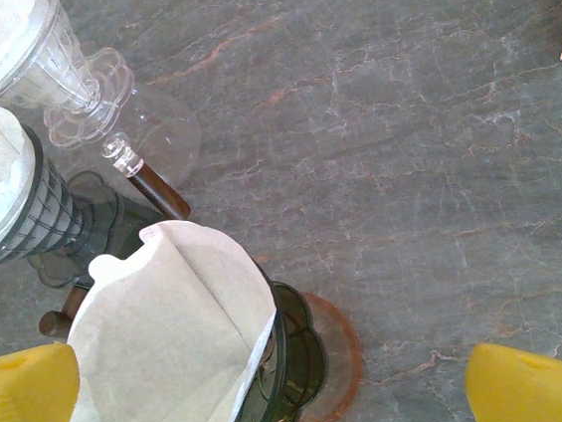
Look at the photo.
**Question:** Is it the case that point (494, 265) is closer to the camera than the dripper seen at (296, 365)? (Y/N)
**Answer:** N

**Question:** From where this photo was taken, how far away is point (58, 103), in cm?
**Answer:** 28.6 centimetres.

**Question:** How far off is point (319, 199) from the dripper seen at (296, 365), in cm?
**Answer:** About 16.5 centimetres apart.

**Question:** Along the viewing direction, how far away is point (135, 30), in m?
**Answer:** Roughly 0.528 metres.

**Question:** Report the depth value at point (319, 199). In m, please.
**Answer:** It's 0.347 metres away.

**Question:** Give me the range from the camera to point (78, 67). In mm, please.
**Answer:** 282 millimetres, roughly.

